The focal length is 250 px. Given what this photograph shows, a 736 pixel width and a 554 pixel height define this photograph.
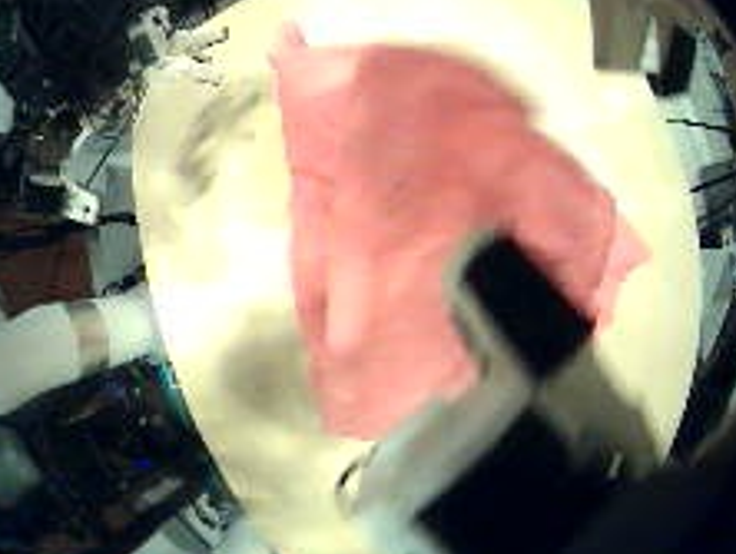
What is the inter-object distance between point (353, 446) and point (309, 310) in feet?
0.55

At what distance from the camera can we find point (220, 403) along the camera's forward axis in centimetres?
26.4

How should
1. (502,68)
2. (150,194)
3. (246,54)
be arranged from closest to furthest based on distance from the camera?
(502,68) < (246,54) < (150,194)

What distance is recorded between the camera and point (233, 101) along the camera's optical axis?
222mm

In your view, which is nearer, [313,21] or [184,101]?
[313,21]

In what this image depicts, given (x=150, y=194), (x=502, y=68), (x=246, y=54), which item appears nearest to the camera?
(x=502, y=68)

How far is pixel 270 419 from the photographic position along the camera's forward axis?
256 millimetres

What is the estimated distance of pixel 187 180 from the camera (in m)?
0.24

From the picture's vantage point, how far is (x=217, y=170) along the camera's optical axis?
9.16 inches

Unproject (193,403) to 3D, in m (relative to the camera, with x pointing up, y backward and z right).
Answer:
(-0.180, -0.271, -0.226)

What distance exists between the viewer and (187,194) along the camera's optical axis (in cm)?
24.0

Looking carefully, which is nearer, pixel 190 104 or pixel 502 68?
pixel 502 68

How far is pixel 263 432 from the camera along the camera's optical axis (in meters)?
0.26

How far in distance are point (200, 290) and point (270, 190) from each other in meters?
0.14

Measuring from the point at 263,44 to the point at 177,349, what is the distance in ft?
1.35

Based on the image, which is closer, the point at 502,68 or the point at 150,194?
the point at 502,68

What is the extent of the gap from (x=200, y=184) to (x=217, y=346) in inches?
7.63

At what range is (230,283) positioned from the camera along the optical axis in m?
0.24

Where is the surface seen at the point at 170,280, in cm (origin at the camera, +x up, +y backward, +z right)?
(-1.0, -25.5, -24.5)

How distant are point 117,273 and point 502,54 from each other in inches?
35.40

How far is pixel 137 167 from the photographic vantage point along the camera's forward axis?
0.25 m

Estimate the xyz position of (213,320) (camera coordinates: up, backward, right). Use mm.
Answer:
(-53, -251, -173)

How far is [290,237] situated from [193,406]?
10.80 inches
